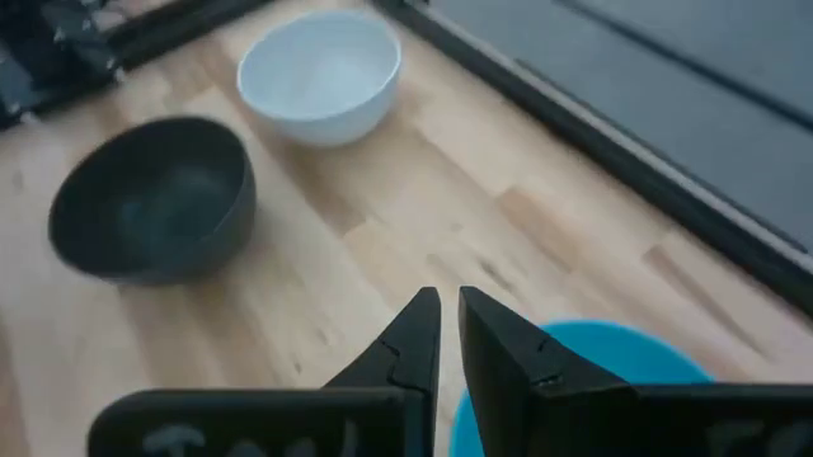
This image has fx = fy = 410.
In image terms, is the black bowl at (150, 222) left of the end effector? yes
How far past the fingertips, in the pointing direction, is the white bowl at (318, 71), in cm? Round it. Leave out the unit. 38
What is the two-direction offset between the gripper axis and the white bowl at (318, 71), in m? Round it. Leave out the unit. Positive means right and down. -0.11, -0.06
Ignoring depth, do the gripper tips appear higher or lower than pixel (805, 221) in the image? lower
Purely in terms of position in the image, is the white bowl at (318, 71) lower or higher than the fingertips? higher
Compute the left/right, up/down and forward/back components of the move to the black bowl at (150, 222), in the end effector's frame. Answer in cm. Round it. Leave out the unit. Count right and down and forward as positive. -24, 6, 24
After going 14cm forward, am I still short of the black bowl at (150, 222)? yes
